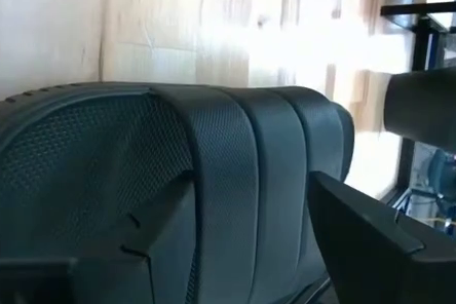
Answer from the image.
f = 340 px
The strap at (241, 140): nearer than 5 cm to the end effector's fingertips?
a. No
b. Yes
b. Yes
